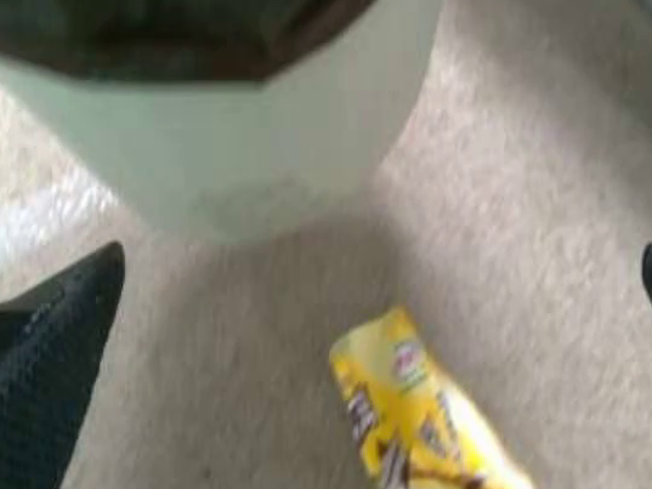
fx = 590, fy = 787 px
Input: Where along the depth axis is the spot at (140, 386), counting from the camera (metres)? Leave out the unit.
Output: 0.347
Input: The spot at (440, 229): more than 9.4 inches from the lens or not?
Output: Yes
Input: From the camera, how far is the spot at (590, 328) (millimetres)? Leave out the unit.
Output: 338
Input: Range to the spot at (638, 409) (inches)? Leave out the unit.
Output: 12.4
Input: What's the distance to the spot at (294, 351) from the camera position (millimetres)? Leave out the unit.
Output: 352
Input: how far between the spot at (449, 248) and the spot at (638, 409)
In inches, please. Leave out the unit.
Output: 5.0
